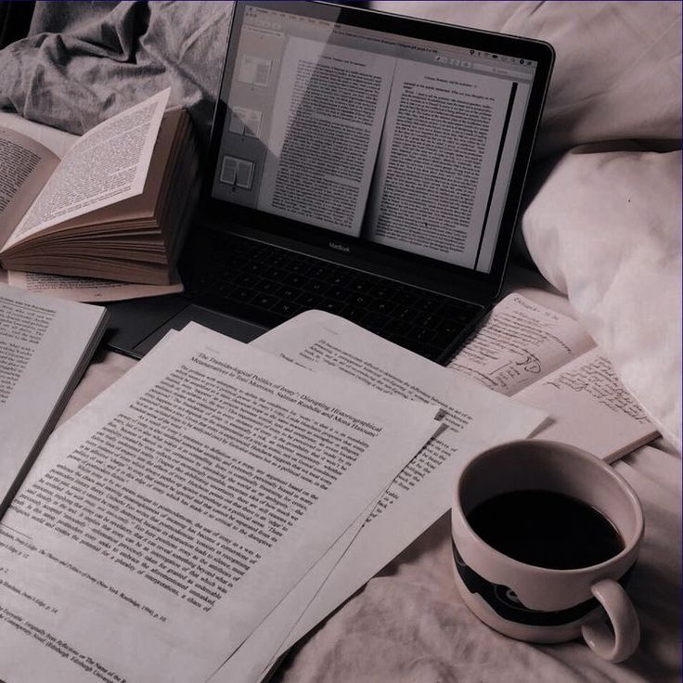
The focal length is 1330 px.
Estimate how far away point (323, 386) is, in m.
0.936
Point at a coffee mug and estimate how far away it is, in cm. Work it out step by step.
Pixel: (547, 546)
Edge pixels: (490, 449), (618, 661)
Apparent span = √((618 − 490)² + (661 − 449)²) = 248 px
Physical span ≈ 14.3 cm
Distance = focal length × physical span ÷ apparent span = 1330 × 14.3 ÷ 248 = 76.7 cm
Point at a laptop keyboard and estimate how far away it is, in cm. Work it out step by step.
Pixel: (331, 292)
Edge pixels: (184, 273), (468, 326)
Apparent span = √((468 − 184)² + (326 − 273)²) = 289 px
Physical span ≈ 22.9 cm
Distance = focal length × physical span ÷ apparent span = 1330 × 22.9 ÷ 289 = 105.4 cm
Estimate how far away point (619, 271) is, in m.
0.936
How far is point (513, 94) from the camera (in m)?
1.035
